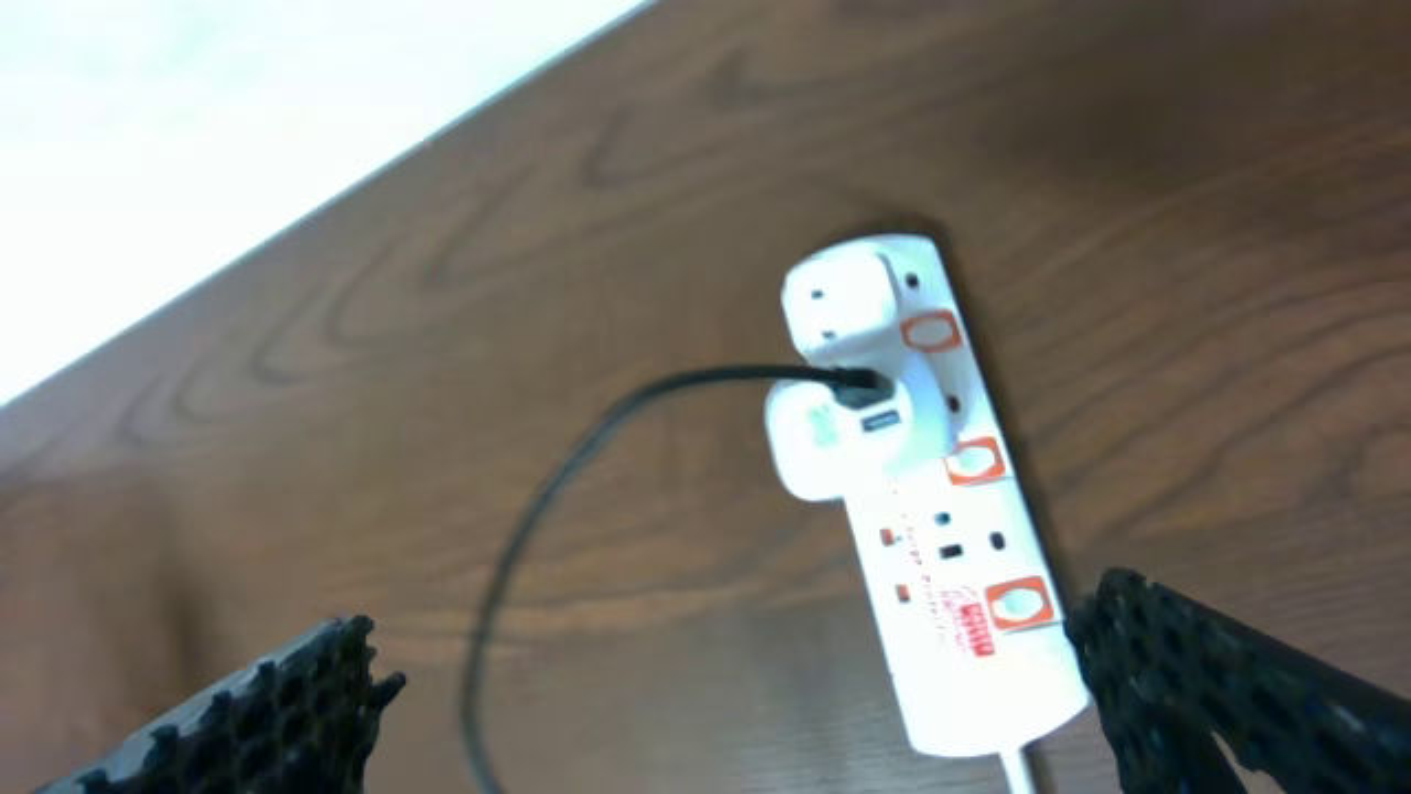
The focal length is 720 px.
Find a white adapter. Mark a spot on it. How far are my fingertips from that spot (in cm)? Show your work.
Where the fingertips would meet: pixel (697, 655), depth ≈ 9.5 cm
White adapter: pixel (905, 455), depth ≈ 25.7 cm
Forward = object depth - fingertip depth = 25.7 - 9.5 = 16.2 cm
Right of the fingertips ≈ 7.4 cm
Down from the fingertips ≈ -1.2 cm
Distance = √(forward² + right² + down²) = √(16.2² + 7.4² + (-1.2)²) = 17.9 cm
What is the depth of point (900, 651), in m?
0.27
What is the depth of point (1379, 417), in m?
0.24
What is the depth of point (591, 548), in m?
0.38
